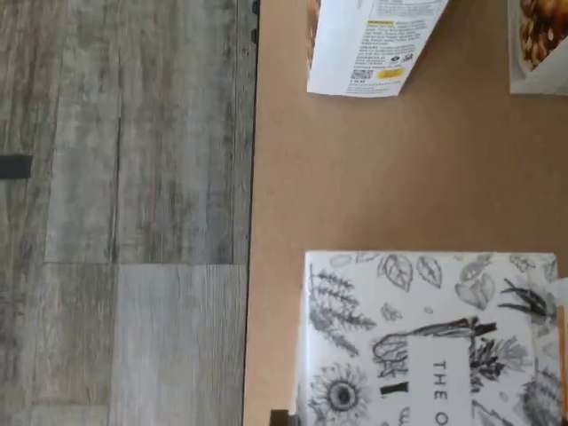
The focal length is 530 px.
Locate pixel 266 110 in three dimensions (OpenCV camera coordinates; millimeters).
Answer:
(-16, -70, 335)

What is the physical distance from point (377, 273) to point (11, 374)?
335 millimetres

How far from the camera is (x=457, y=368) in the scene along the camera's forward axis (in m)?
0.128

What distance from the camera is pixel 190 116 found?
410 millimetres

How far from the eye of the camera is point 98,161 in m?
0.402

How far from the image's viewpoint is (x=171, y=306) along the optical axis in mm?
383

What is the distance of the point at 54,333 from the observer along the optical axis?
37.8 centimetres

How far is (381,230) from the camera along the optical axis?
321mm

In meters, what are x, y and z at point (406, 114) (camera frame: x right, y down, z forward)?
(0.072, -0.068, 0.334)

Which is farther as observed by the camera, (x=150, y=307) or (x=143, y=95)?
(x=143, y=95)

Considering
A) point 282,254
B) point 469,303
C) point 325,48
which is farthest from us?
point 282,254

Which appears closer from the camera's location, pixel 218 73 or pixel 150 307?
pixel 150 307

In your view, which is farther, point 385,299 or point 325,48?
point 325,48

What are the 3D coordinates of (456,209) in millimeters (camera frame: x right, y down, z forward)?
(100, -8, 324)

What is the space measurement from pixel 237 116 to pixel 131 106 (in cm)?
8.1

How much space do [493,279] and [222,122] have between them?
0.309m

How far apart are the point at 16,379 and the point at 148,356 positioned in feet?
0.299

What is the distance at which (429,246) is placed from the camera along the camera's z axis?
12.61 inches

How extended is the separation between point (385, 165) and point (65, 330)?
249 millimetres

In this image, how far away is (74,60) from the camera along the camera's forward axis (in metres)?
0.416

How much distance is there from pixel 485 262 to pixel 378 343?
3.4 centimetres

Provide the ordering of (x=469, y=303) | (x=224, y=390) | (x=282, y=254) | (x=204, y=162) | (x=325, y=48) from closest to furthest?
(x=469, y=303) → (x=325, y=48) → (x=282, y=254) → (x=224, y=390) → (x=204, y=162)

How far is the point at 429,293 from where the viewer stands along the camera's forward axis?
0.132m
